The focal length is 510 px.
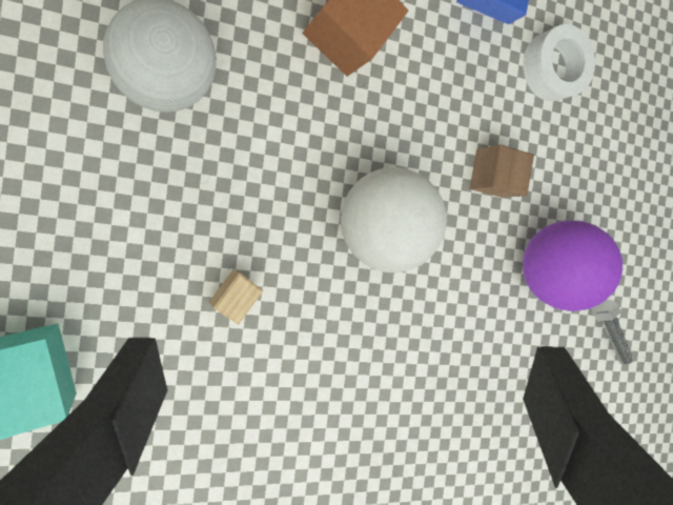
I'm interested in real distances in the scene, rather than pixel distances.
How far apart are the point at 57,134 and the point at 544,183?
1.117ft

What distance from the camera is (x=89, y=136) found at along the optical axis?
0.944ft

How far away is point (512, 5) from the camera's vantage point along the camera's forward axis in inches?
14.12

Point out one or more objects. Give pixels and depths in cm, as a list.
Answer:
- block (502, 172): 35.3 cm
- ball (393, 220): 28.9 cm

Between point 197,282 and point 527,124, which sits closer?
point 197,282

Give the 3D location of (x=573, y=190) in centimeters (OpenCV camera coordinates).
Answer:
(19.2, -5.0, 41.5)

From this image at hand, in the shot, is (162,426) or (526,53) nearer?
(162,426)

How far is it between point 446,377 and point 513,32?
0.26 meters

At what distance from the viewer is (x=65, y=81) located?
0.28m

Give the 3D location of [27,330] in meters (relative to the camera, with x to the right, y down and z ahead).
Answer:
(-0.169, 0.043, 0.280)

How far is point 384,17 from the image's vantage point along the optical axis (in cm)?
30.4

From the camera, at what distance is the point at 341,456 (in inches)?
13.95

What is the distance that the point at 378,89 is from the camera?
1.144ft

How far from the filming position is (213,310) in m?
0.32

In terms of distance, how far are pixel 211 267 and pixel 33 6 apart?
0.559 ft

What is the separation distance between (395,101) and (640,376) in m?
0.33

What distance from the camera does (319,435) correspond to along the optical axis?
0.35m

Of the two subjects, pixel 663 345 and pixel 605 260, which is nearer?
pixel 605 260
